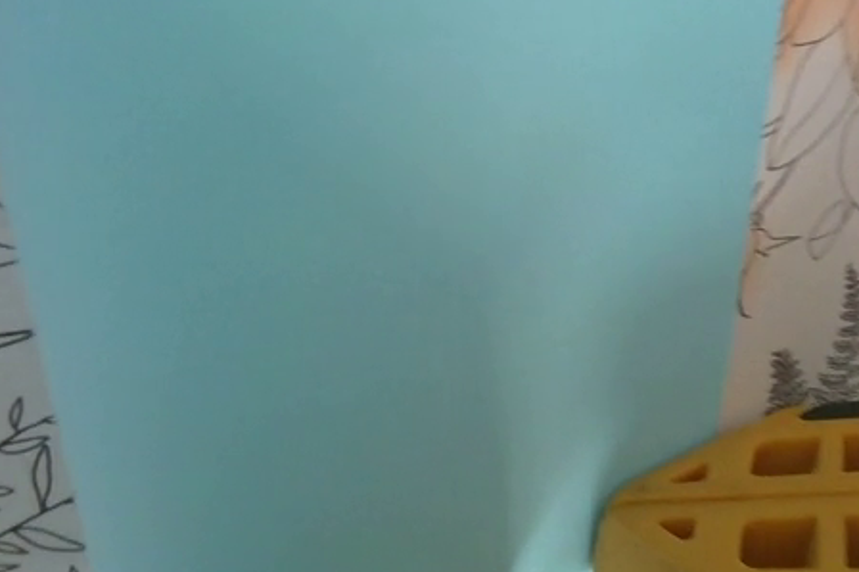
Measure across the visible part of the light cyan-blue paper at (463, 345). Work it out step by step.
Actual size ≈ 9.1 cm
Opposite edges: (43, 345), (729, 345)
Size in pixels = 729 − 43 = 686 px
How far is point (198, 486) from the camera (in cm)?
8.0
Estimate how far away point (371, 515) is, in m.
0.09
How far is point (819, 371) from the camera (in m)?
0.14
